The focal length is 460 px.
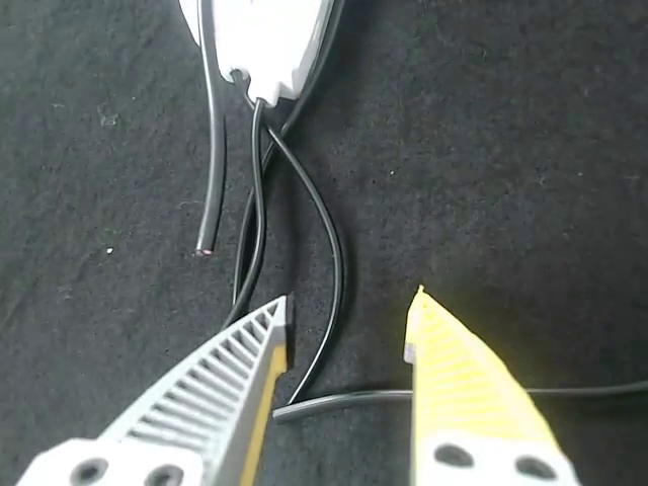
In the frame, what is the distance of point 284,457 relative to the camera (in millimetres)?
149

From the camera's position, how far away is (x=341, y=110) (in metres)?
0.162

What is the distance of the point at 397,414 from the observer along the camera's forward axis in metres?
0.141

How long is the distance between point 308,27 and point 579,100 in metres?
0.087

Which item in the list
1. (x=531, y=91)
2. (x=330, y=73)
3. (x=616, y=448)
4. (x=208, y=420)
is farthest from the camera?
(x=330, y=73)

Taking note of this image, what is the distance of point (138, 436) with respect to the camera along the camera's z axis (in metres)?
0.080

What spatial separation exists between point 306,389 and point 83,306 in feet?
0.310

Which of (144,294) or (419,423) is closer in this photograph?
(419,423)

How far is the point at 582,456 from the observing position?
126 mm

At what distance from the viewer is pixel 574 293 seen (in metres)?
0.133

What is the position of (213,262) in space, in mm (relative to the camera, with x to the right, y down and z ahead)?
(-36, 9, 167)

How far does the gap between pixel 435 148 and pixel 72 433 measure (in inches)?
6.55

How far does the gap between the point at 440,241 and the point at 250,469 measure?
88 millimetres

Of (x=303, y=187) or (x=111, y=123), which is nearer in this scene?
(x=303, y=187)

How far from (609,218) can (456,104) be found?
57mm

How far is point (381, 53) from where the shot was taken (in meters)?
0.162

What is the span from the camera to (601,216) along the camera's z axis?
0.440 feet

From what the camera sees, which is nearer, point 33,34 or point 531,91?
point 531,91

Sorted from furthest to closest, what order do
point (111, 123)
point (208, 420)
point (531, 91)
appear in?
point (111, 123), point (531, 91), point (208, 420)

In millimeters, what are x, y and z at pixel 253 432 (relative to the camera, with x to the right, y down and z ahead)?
(-12, 40, 94)

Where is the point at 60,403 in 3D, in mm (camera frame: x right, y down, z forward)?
(-96, 63, 176)

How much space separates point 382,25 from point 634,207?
0.099 m

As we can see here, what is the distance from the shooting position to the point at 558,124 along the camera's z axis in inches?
5.57
